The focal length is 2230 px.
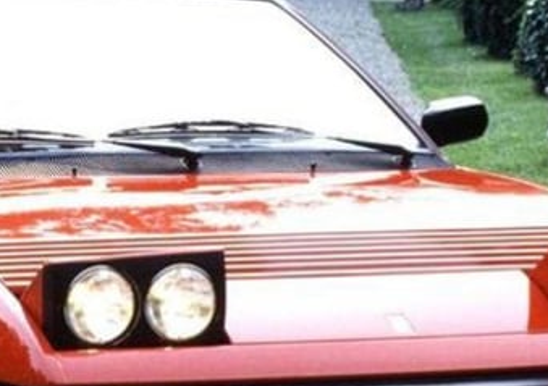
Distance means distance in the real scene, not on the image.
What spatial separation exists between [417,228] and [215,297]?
681 mm

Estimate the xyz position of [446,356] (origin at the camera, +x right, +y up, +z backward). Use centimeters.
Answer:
(32, -30, -414)

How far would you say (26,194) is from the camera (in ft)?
15.1

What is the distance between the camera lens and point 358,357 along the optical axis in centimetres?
408

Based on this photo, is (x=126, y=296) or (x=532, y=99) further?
(x=532, y=99)

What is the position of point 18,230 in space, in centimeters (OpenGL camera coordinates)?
(-49, -7, -430)

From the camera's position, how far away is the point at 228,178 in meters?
4.93

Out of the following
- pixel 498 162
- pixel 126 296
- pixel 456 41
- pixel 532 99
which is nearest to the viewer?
pixel 126 296

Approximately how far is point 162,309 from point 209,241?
13.4 inches

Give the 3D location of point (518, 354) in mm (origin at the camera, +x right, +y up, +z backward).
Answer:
(458, -304, -4198)

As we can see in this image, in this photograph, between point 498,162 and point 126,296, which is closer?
point 126,296

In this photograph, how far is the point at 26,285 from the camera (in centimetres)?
407

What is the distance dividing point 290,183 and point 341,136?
0.44m

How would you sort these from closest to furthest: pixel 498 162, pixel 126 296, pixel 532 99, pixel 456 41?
pixel 126 296
pixel 498 162
pixel 532 99
pixel 456 41

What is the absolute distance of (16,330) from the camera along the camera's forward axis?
397cm

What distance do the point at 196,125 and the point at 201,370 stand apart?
4.42 feet

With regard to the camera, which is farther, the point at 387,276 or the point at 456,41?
the point at 456,41

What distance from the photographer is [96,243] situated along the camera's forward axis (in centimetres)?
420

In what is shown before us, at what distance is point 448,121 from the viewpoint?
228 inches

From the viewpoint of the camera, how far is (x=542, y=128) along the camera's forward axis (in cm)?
1656

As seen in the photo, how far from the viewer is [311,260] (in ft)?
14.2

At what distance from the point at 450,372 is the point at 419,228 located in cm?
51

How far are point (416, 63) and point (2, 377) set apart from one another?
64.9 feet
